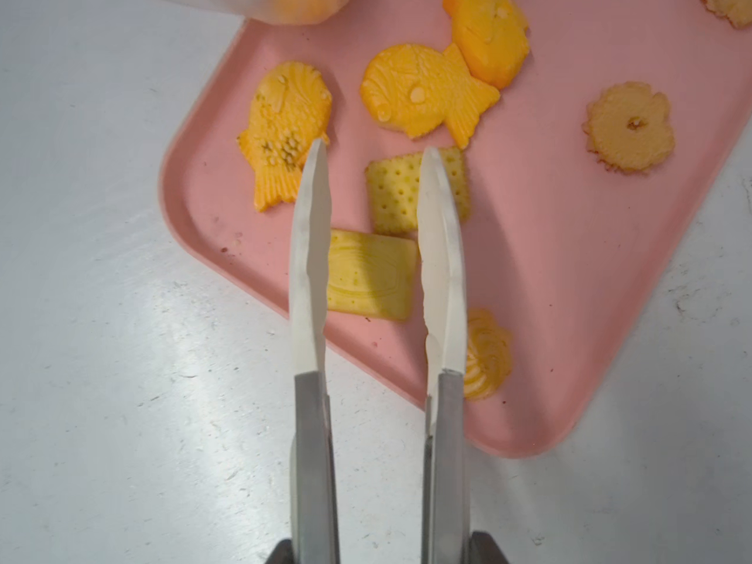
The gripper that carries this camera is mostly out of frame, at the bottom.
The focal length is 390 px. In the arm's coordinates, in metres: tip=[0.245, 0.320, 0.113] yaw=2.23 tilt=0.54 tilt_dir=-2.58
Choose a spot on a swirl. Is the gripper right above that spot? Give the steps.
Swirl: pixel (489, 355)
Spot straight below the gripper: (353, 465)
Gap right in the image ≈ 0.061 m
Gap up in the image ≈ 0.050 m
Image right, in the arm's axes = (cos(yaw), sin(yaw)) = (cos(2.23), sin(2.23)) = (-0.612, 0.790)
Image up, in the arm's axes = (-sin(yaw), cos(yaw)) = (-0.790, -0.612)
Move = gap right · image right + gap up · image up = 0.061 · (-0.612, 0.790) + 0.050 · (-0.790, -0.612) = (-0.077, 0.018) m
New position = tip + move = (0.245, 0.320) + (-0.077, 0.018) = (0.168, 0.338) m
Length of the move = √((-0.077)² + 0.018²) = 0.079 m
Lined up (within 0.02 m)? 0.079 ≥ 0.02, so no
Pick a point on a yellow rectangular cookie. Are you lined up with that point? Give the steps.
Yellow rectangular cookie: pixel (369, 276)
Spot straight below the gripper: (353, 465)
Gap right in the image ≈ 0.005 m
Gap up in the image ≈ 0.083 m
Image right, in the arm's axes = (cos(yaw), sin(yaw)) = (cos(2.23), sin(2.23)) = (-0.612, 0.790)
Image up, in the arm's axes = (-sin(yaw), cos(yaw)) = (-0.790, -0.612)
Move = gap right · image right + gap up · image up = 0.005 · (-0.612, 0.790) + 0.083 · (-0.790, -0.612) = (-0.069, -0.047) m
New position = tip + move = (0.245, 0.320) + (-0.069, -0.047) = (0.176, 0.273) m
Length of the move = √((-0.069)² + (-0.047)²) = 0.083 m
Lined up (within 0.02 m)? 0.083 ≥ 0.02, so no
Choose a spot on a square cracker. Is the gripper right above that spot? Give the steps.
Square cracker: pixel (396, 194)
Spot straight below the gripper: (353, 465)
Gap right in the image ≈ 0.017 m
Gap up in the image ≈ 0.121 m
Image right, in the arm's axes = (cos(yaw), sin(yaw)) = (cos(2.23), sin(2.23)) = (-0.612, 0.790)
Image up, in the arm's axes = (-sin(yaw), cos(yaw)) = (-0.790, -0.612)
Move = gap right · image right + gap up · image up = 0.017 · (-0.612, 0.790) + 0.121 · (-0.790, -0.612) = (-0.106, -0.061) m
New position = tip + move = (0.245, 0.320) + (-0.106, -0.061) = (0.139, 0.259) m
Length of the move = √((-0.106)² + (-0.061)²) = 0.122 m
Lined up (within 0.02 m)? 0.122 ≥ 0.02, so no
